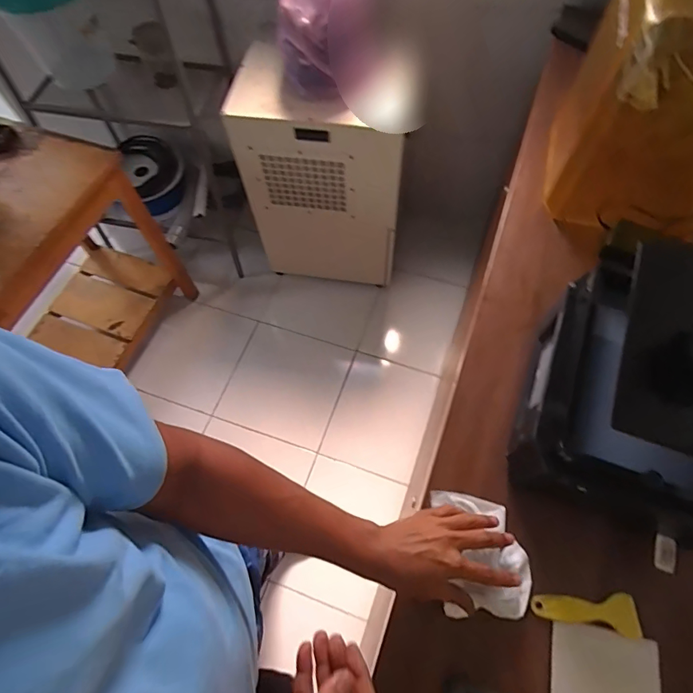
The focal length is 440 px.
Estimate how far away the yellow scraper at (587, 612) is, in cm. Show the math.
Edge pixels: (531, 599), (640, 622)
True span ≈ 14.0 cm
Span in the image = √((640 - 531)² + (622 - 599)²) = 111 px
Depth = focal length × true span / span in the image = 440 × 14.0 / 111 = 55.5 cm
